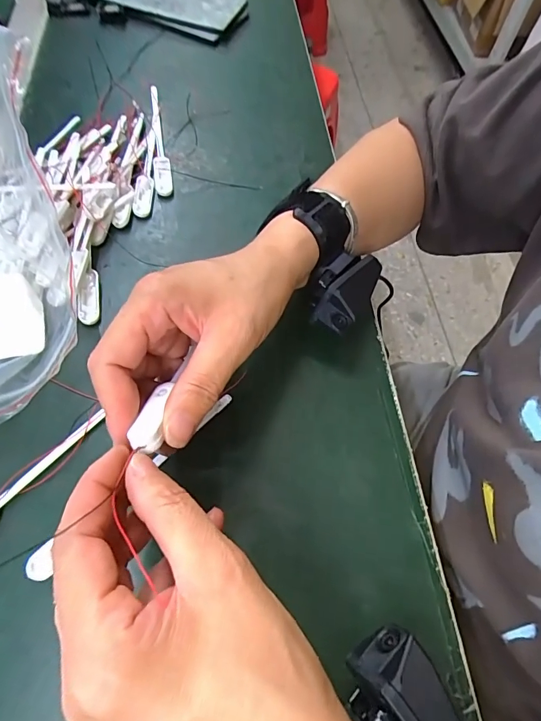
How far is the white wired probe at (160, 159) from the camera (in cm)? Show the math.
Edge pixels: (151, 86), (166, 198)
Actual span ≈ 10.7 cm
Apparent span = sqrt((166 - 151)^2 + (198 - 86)^2) = 113 px
Focal length ≈ 420 px
Depth = focal length * actual span / apparent span = 420 * 10.7 / 113 = 39.8 cm
